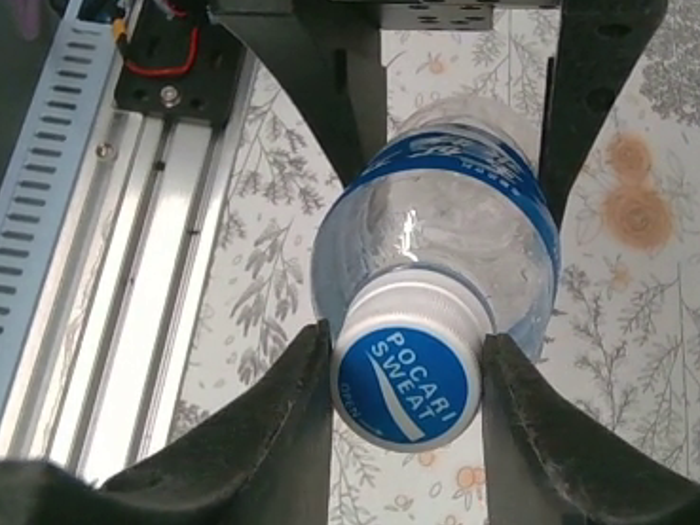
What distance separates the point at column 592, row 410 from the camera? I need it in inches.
16.5 in
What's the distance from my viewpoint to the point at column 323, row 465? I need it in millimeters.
100 mm
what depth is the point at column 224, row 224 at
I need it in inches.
17.8 in
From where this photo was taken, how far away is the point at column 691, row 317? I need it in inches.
17.2 in
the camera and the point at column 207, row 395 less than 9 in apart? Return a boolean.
False
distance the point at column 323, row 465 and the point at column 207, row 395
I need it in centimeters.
33.2 cm
